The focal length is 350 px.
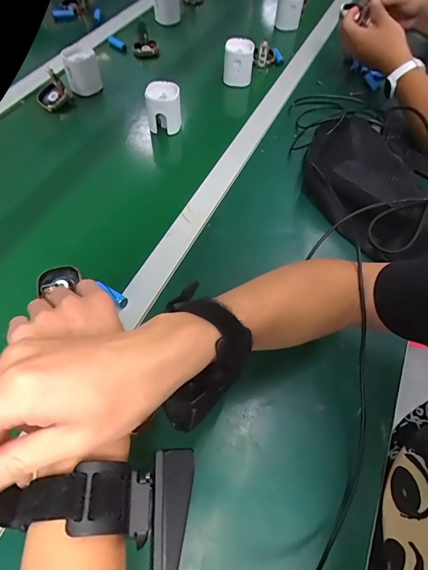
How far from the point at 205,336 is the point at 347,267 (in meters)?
0.185

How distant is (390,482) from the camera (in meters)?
0.313

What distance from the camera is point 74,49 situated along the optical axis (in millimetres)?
661

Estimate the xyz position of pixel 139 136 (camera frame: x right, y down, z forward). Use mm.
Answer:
(-180, -356, 843)

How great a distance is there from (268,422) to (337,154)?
393mm

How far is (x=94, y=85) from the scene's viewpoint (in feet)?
2.260

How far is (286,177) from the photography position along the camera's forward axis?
57.8cm

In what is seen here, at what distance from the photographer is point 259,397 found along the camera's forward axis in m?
0.377

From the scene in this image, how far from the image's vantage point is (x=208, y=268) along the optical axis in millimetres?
485

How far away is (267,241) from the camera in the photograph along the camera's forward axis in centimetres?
51.3

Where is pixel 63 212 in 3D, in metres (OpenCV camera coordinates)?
(-0.356, -0.172, 0.831)

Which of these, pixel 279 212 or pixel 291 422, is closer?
pixel 291 422

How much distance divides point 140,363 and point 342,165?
432 mm

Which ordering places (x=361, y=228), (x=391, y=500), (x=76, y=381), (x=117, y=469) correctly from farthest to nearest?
(x=361, y=228) > (x=391, y=500) > (x=117, y=469) > (x=76, y=381)

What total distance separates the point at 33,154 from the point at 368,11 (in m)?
0.756

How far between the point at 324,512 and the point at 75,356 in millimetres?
284

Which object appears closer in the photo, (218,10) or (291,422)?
(291,422)

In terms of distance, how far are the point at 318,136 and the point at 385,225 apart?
19.3cm

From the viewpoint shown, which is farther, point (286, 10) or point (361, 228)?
point (286, 10)

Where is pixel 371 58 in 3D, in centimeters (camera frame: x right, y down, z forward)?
(33.6, -48.4, 75.0)

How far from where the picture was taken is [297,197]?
0.556 metres

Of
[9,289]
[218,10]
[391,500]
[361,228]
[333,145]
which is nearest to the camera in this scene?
[391,500]

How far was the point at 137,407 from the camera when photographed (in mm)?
189
